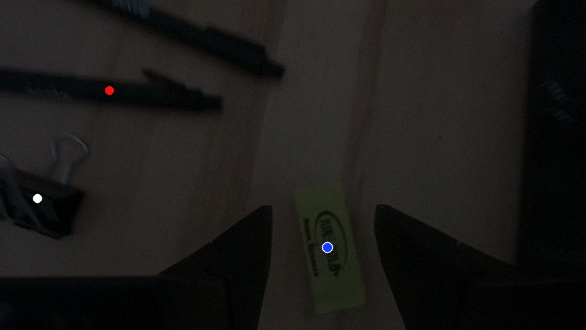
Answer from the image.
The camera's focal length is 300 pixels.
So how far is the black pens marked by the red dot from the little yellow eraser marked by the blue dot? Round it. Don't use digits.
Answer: Eleven centimetres
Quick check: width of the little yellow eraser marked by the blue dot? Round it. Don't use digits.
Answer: Two centimetres
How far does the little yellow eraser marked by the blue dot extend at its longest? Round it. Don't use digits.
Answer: Five centimetres
